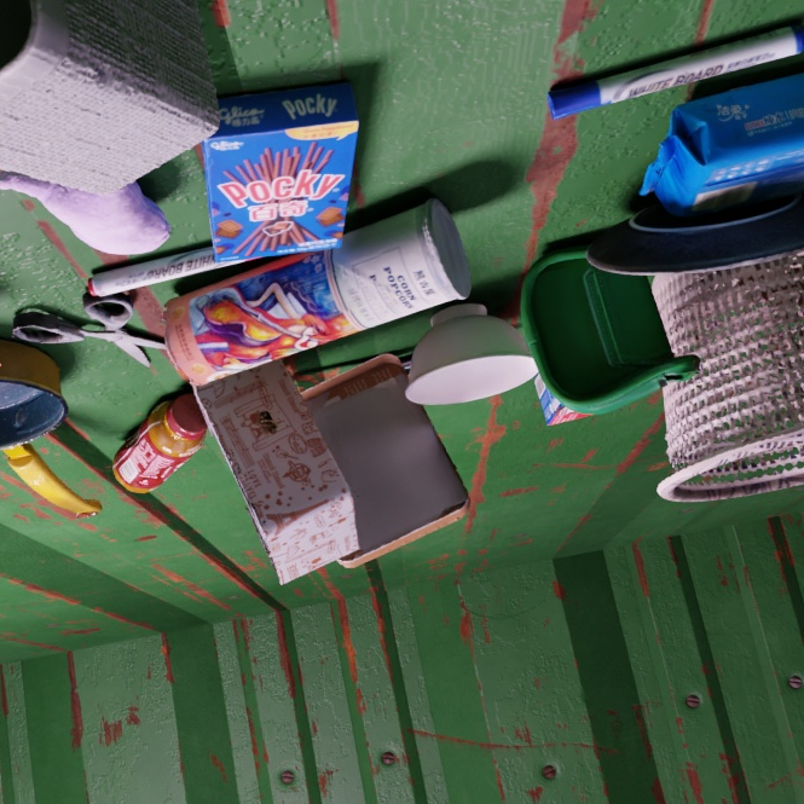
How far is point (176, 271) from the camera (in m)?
0.750
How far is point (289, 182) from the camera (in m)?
0.649
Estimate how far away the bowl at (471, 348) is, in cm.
96.3
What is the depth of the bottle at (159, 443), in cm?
108.6
